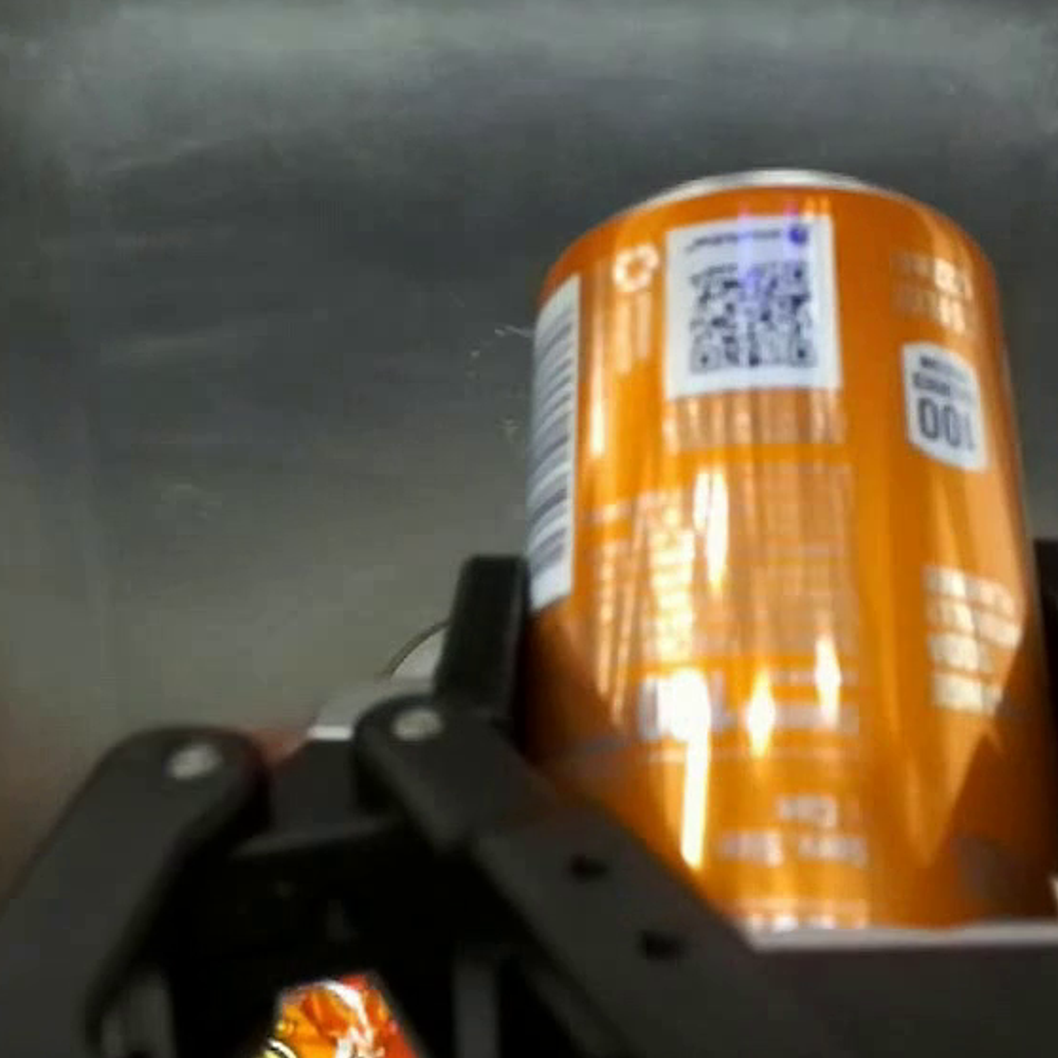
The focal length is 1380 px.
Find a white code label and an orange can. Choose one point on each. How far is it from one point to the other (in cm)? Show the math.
White code label: at (937, 378), depth ~ 14.6 cm
Orange can: at (785, 638), depth ~ 13.0 cm
Gap across the image ~ 3.2 cm
Depth gap = 14.6 - 13.0 = 1.6 cm
Distance = sqrt(gap across the image**2 + depth gap**2) = sqrt(3.2**2 + 1.6**2) = 3.6 cm
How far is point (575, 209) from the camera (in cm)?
36.7
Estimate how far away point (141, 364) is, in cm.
38.4
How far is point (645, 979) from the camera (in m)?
0.082
